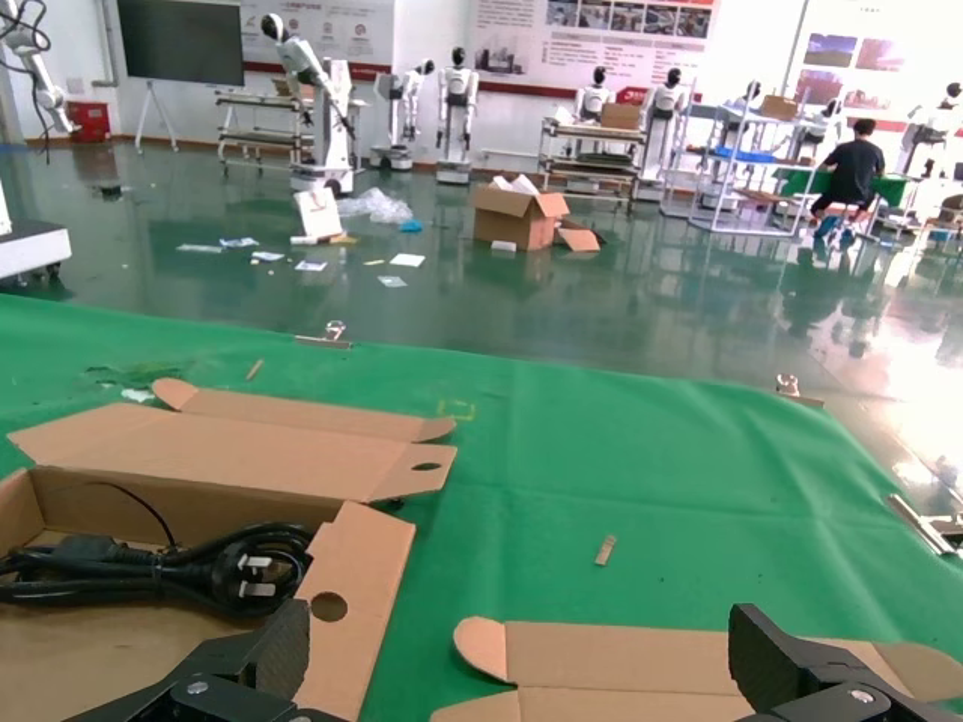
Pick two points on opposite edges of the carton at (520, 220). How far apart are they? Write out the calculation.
True size ≈ 58.5 cm
Endpoints: (475, 215), (554, 224)
Size in the image = sqrt((554 - 475)^2 + (224 - 215)^2) = 80 px
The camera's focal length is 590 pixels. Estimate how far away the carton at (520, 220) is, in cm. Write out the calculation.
Depth = focal length * true size / size in the image = 590 * 58.5 / 80 = 431.4 cm
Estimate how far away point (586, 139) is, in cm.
541.4
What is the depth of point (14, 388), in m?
0.579
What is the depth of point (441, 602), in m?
0.387
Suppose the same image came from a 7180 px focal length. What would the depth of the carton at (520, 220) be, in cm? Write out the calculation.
Depth = focal length * true size / size in the image = 7180 * 58.5 / 80 = 5250.4 cm
